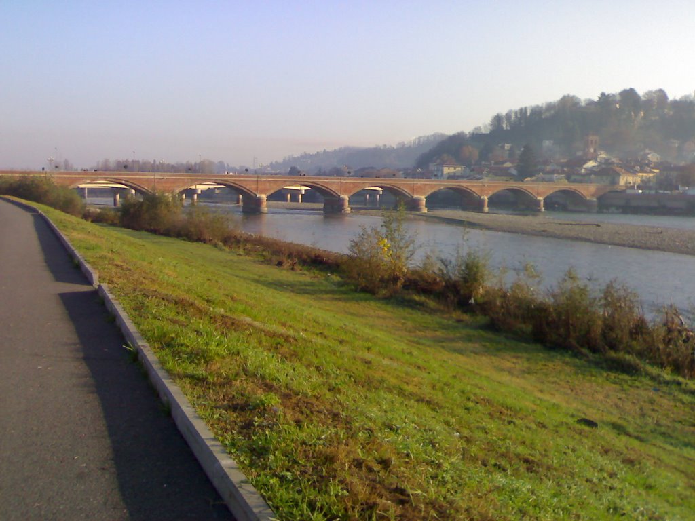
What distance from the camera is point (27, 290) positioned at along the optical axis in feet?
29.2

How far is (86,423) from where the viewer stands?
169 inches

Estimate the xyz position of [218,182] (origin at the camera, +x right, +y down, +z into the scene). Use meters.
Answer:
(-10.97, -6.65, 54.91)

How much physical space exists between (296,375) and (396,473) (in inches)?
85.0

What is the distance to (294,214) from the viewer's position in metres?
57.0

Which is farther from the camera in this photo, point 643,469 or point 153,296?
point 153,296

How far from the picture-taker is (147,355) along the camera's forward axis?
5.39 metres

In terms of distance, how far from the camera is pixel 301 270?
71.4 feet

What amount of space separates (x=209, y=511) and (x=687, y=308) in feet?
59.3

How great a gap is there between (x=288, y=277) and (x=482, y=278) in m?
6.39

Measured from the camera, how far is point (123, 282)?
9.10m

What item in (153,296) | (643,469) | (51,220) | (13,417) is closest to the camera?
(13,417)

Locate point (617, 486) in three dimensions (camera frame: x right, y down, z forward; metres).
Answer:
(2.42, 2.03, 5.81)

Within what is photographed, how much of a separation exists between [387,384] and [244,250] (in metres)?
19.7

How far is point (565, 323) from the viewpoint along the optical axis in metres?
13.7

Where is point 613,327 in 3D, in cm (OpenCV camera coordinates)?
(548, 137, 1330)

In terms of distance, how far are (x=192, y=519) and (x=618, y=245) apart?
34534 millimetres

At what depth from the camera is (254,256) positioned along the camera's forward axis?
2489 cm

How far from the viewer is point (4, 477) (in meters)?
3.53

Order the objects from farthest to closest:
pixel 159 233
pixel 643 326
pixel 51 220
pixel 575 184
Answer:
pixel 575 184 → pixel 159 233 → pixel 51 220 → pixel 643 326

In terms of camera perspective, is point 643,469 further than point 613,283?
No

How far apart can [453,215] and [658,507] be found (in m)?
49.8

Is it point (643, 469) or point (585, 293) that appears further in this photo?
point (585, 293)
